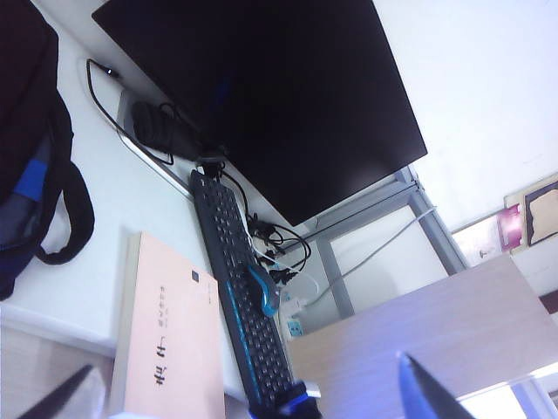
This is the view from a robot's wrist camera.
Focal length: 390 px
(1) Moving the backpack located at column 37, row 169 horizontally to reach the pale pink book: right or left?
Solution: Right.
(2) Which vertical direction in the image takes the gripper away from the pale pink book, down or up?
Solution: Up.
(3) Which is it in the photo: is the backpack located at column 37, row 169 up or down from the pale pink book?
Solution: Up.
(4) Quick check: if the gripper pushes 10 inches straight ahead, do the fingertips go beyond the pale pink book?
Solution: Yep.
